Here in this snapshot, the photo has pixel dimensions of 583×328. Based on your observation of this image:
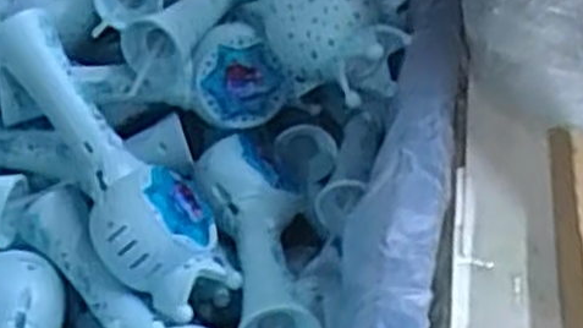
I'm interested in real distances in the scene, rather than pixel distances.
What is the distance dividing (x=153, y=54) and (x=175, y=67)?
2.2 cm

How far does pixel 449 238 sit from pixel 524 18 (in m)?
0.133

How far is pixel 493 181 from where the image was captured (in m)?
0.555

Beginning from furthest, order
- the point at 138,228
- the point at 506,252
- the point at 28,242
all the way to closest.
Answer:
the point at 28,242, the point at 138,228, the point at 506,252

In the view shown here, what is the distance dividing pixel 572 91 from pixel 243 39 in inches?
10.26

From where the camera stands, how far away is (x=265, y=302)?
556 mm

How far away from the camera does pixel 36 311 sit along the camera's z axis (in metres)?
0.630

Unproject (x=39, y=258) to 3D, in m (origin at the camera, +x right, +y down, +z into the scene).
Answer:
(-0.165, 0.062, 0.631)

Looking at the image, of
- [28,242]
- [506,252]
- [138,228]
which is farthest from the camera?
[28,242]

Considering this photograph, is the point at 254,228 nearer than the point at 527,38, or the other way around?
the point at 527,38

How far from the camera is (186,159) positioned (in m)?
0.695

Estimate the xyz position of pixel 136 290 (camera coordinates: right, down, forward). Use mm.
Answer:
(-97, 79, 606)

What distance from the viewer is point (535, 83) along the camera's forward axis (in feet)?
1.779

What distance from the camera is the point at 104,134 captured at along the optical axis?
2.100 ft

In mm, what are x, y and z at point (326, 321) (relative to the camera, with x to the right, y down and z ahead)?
(22, 96, 599)

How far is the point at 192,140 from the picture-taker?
715 mm

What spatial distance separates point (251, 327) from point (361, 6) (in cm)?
23.3

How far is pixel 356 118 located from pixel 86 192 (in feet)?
0.748

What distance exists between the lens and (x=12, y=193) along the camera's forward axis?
0.646 m

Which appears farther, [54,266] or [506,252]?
[54,266]

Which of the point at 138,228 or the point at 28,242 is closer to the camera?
the point at 138,228

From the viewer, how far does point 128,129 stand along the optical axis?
0.724 metres

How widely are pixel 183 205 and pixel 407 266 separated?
187 millimetres
